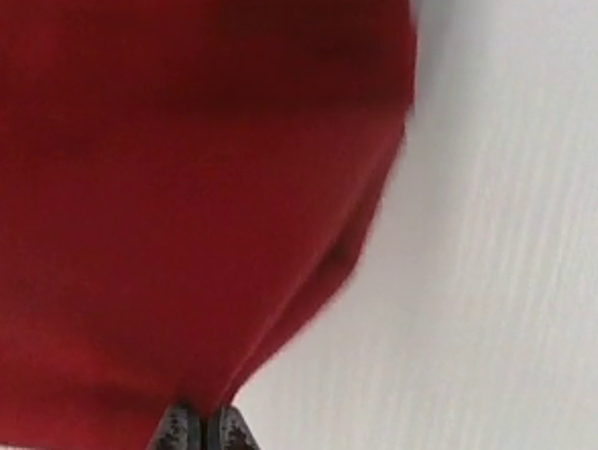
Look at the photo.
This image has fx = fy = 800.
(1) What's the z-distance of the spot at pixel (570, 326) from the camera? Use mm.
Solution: 264
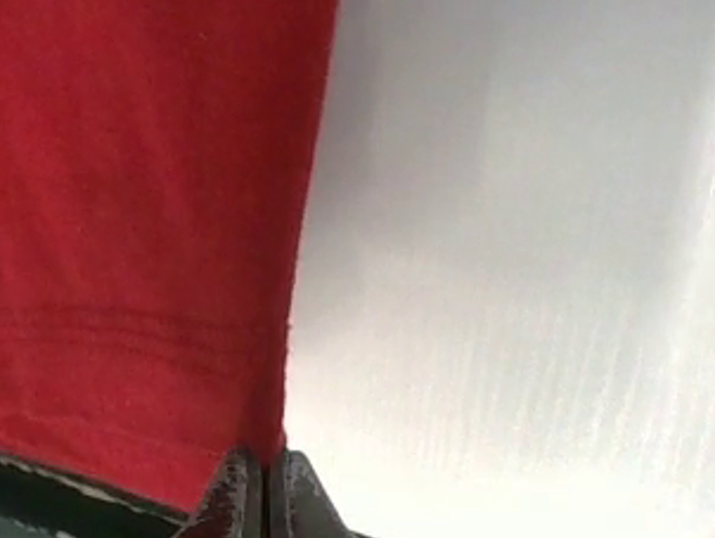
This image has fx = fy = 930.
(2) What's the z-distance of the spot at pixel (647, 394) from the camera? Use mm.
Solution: 185
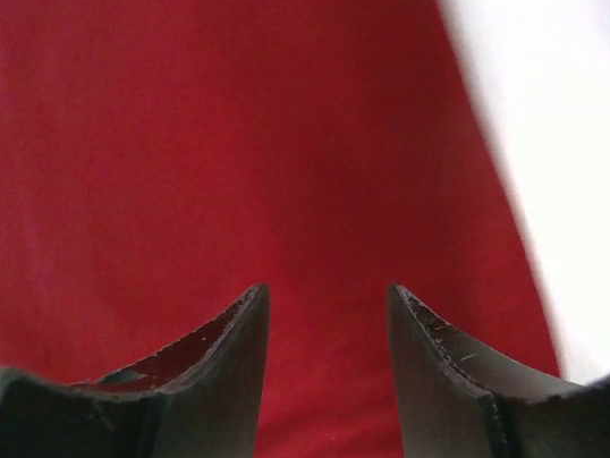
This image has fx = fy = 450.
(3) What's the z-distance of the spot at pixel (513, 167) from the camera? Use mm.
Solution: 209
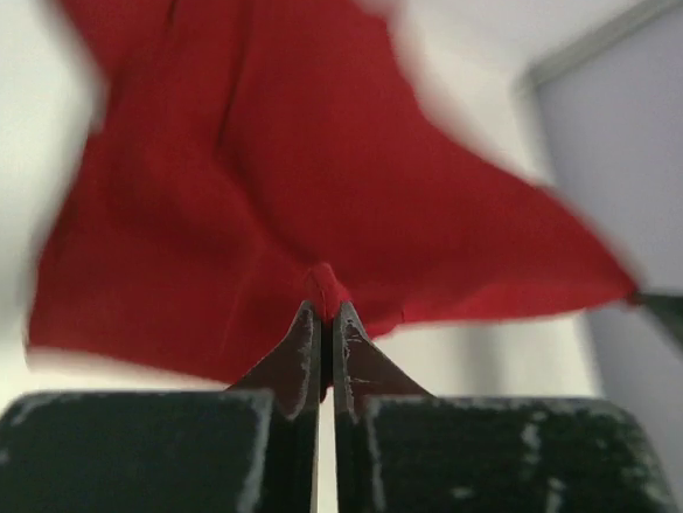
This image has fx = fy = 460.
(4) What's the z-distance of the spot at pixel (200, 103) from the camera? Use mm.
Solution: 384
